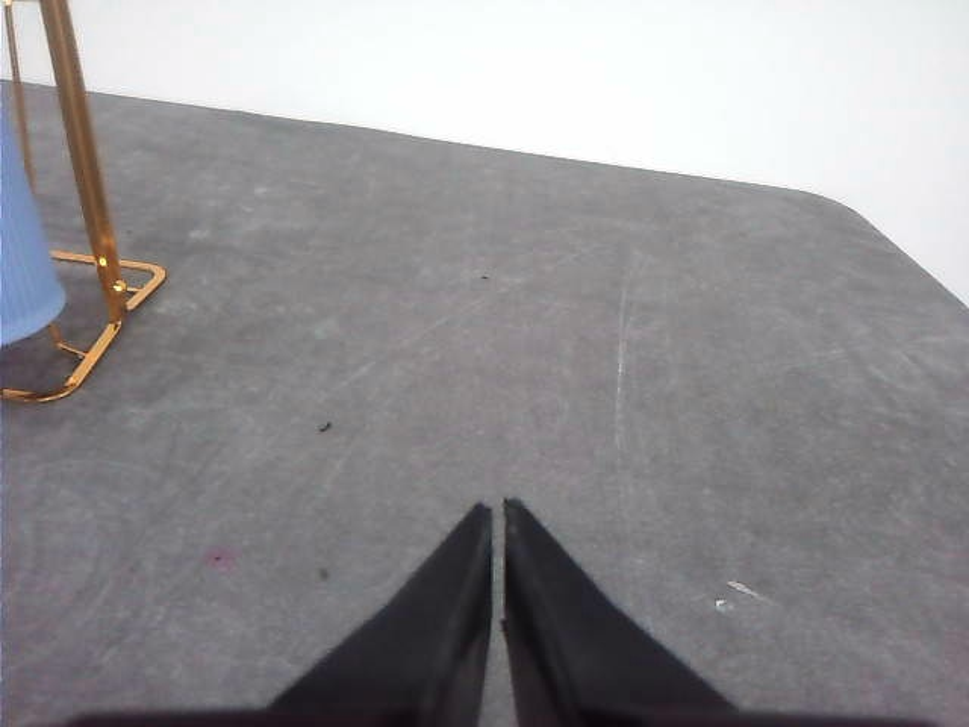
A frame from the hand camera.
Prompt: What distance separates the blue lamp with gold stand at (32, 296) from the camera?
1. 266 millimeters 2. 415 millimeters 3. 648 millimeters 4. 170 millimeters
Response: 1.

